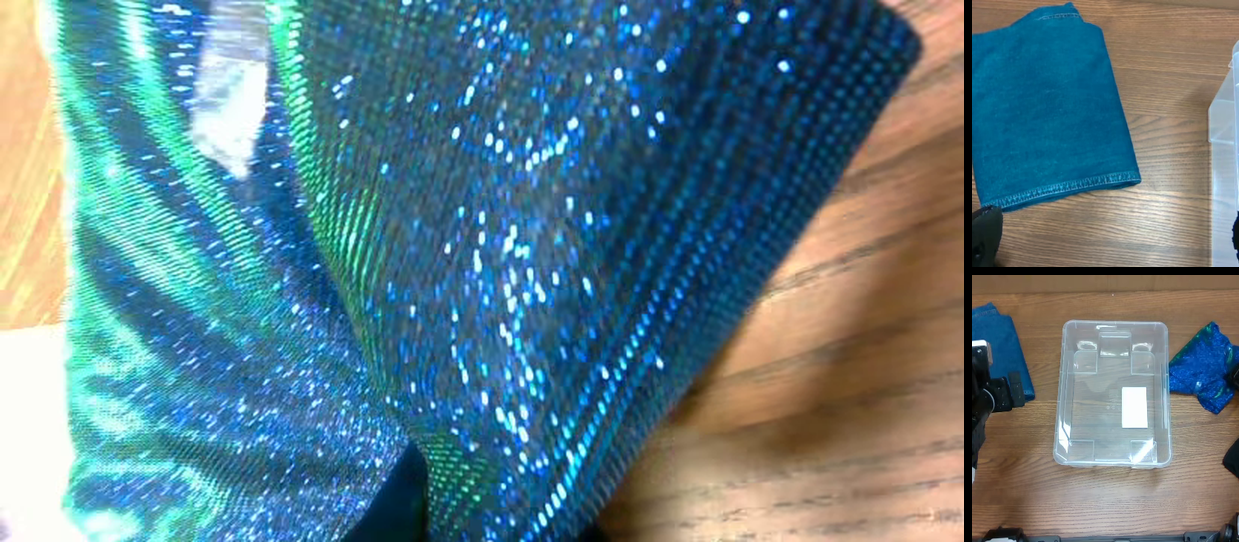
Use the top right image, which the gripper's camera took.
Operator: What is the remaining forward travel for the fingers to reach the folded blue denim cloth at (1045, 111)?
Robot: 24.3 cm.
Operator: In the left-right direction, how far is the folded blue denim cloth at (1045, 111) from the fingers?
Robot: Left 9.8 cm.
